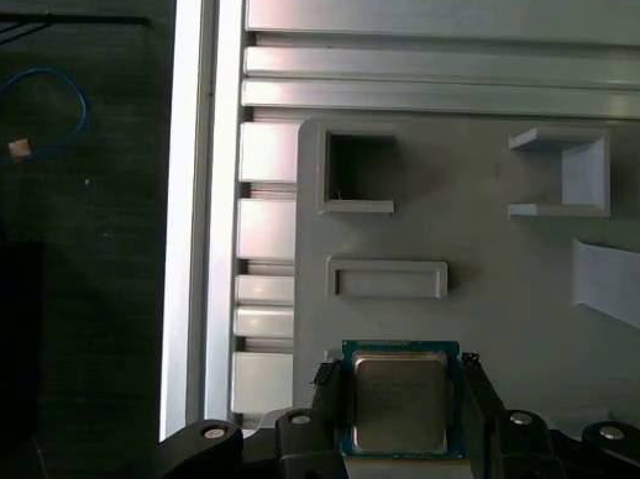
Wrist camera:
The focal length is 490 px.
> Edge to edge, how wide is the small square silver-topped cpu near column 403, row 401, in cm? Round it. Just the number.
3
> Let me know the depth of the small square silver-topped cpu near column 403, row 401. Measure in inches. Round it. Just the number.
6
